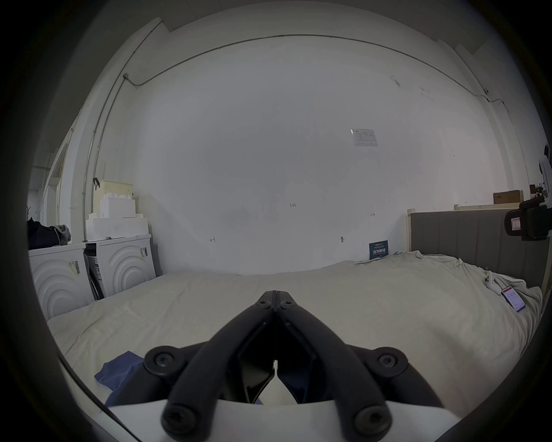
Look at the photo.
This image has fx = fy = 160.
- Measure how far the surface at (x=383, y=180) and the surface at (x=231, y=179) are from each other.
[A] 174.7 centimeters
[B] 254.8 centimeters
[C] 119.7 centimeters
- C
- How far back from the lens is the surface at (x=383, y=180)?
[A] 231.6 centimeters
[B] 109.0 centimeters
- B
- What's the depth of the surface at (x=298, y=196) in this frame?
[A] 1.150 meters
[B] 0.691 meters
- A
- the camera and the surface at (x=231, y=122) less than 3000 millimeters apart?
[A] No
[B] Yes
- B
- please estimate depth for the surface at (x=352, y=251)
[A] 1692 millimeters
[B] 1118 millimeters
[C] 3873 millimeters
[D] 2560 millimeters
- B
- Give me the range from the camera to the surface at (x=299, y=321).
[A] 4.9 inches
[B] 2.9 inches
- B
